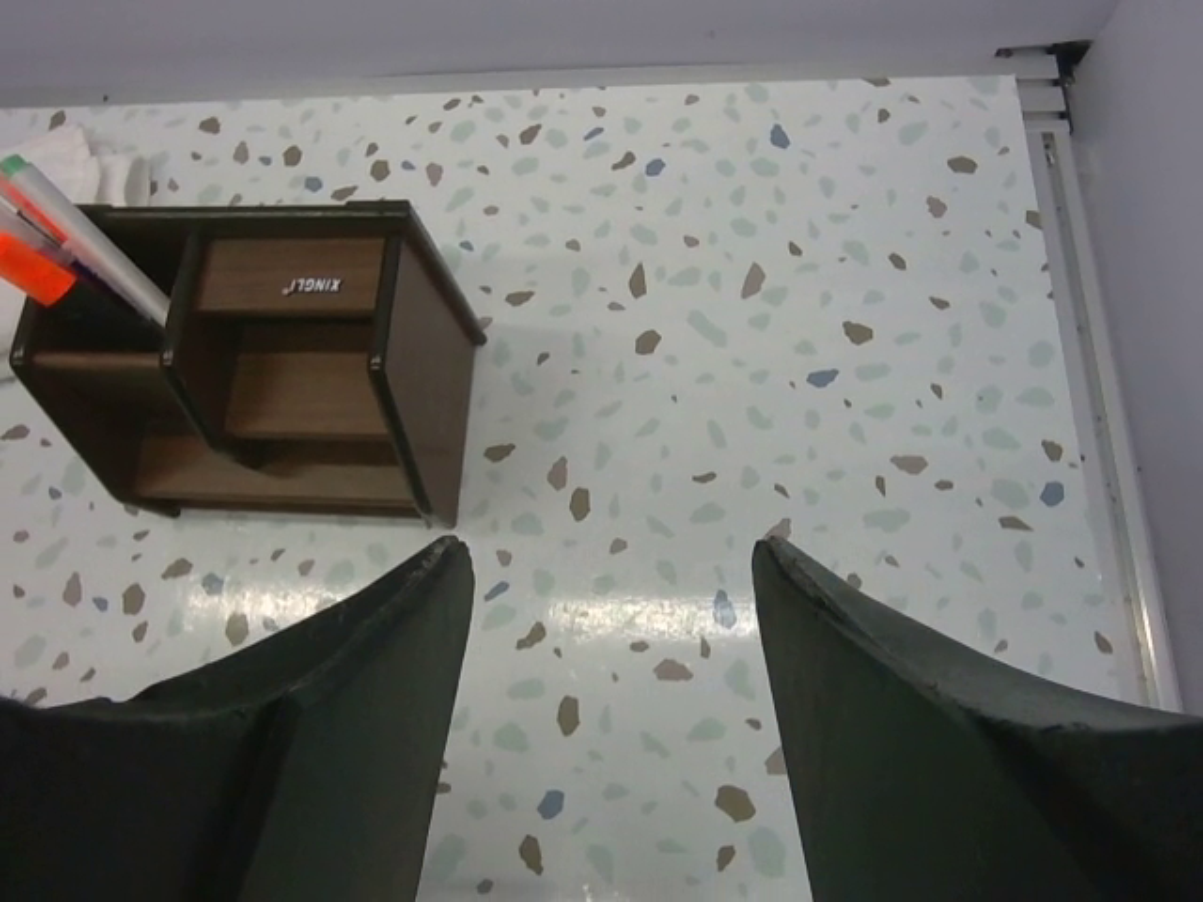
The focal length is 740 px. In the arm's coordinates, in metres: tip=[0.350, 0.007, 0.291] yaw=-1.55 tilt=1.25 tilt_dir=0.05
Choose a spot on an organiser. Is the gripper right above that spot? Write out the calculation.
Organiser: pixel (307, 384)
Where the gripper would land: (662, 678)
Offset right in the image ~ -0.176 m
Offset up in the image ~ 0.139 m
Image right, in the arm's axes = (cos(yaw), sin(yaw)) = (cos(-1.55), sin(-1.55)) = (0.021, -1.000)
Image up, in the arm's axes = (-sin(yaw), cos(yaw)) = (1.000, 0.021)
Move = offset right * image right + offset up * image up = -0.176 * (0.021, -1.000) + 0.139 * (1.000, 0.021) = (0.135, 0.179) m
Goal = tip + move = (0.350, 0.007) + (0.135, 0.179) = (0.485, 0.186) m
Length of the move = sqrt(0.135**2 + 0.179**2) = 0.224 m
Lined up (within 0.02 m)? 0.224 >= 0.02, so no
